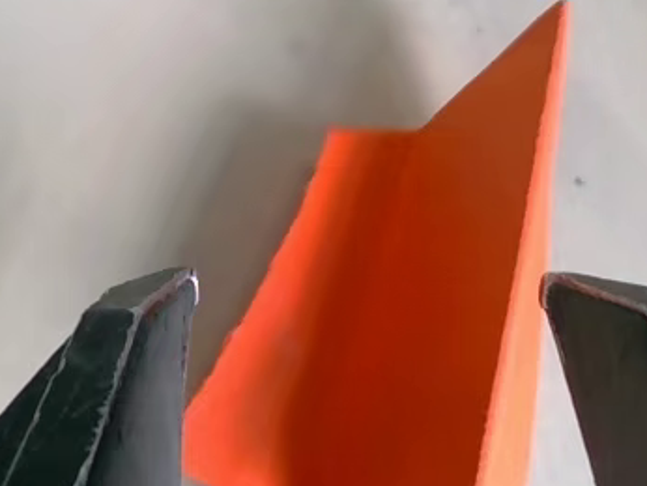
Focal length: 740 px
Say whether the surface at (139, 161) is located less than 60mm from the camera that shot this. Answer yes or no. no
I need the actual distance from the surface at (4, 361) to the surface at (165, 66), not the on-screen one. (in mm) Roughly 64mm.
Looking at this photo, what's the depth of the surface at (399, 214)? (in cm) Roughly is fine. Looks like 18cm.
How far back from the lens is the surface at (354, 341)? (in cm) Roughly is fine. Looks like 16cm.
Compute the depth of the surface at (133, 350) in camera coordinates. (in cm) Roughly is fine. About 8cm from the camera.
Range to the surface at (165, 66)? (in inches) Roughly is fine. It's roughly 6in from the lens.
